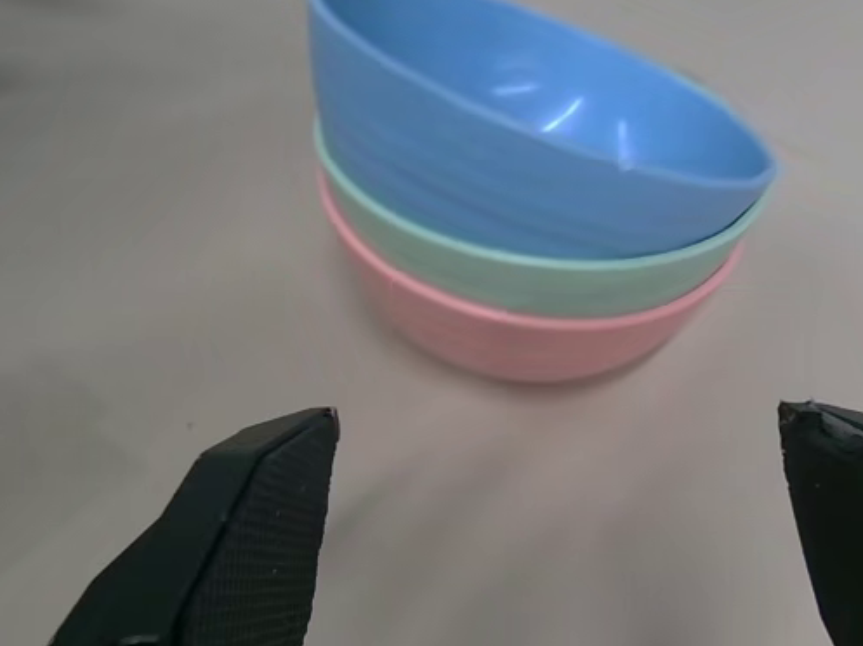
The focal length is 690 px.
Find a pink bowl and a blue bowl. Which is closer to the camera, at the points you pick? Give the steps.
Pink bowl: pixel (478, 337), depth ≈ 19.4 cm
Blue bowl: pixel (490, 120), depth ≈ 15.8 cm
Comparison: 15.8 < 19.4
Closer: blue bowl
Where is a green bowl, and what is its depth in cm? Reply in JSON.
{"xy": [539, 285], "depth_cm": 17.9}
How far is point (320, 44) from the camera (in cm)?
18.0
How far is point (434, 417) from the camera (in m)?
0.22
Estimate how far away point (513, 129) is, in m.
0.16
